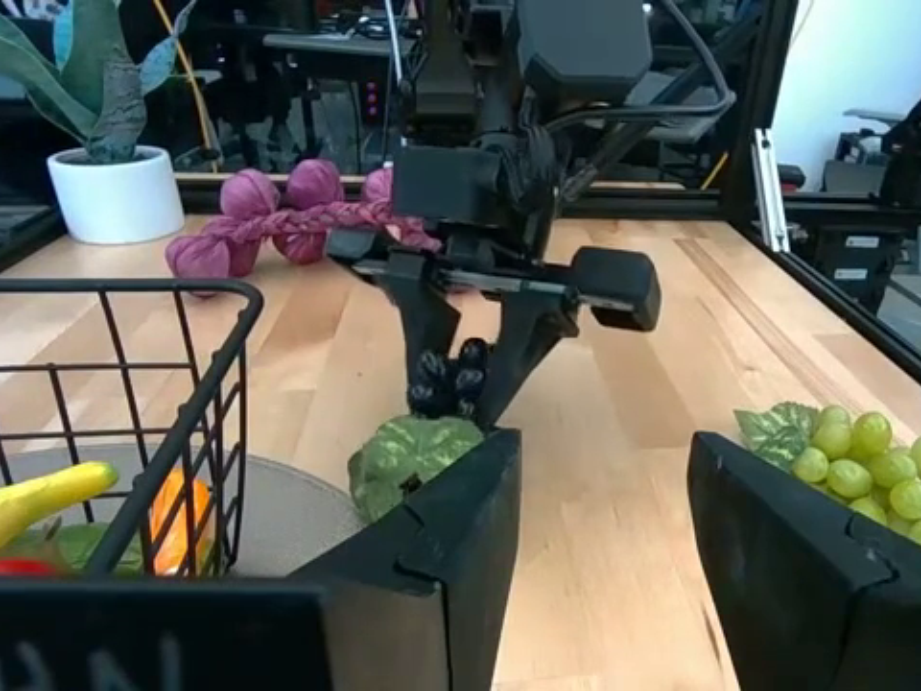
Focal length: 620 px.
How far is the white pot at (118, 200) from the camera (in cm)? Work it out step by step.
True span ≈ 7.9 cm
Edge pixels: (115, 166), (117, 243)
Span in the image = sqrt((117 - 115)^2 + (243 - 166)^2) = 77 px
Distance from the camera = focal length * true span / span in the image = 620 * 7.9 / 77 = 63.6 cm
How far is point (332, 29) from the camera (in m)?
1.447
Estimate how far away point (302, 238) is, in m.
0.599
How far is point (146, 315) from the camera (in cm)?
50.3
